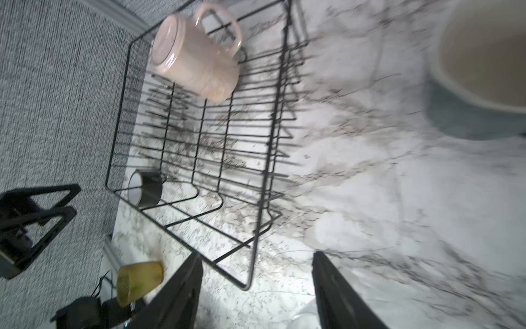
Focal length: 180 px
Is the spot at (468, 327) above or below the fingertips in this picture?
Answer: Below.
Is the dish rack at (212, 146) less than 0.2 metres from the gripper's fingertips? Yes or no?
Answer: No.
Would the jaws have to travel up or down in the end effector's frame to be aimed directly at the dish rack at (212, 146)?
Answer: Down.
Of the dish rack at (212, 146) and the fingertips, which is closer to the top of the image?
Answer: The dish rack at (212, 146).
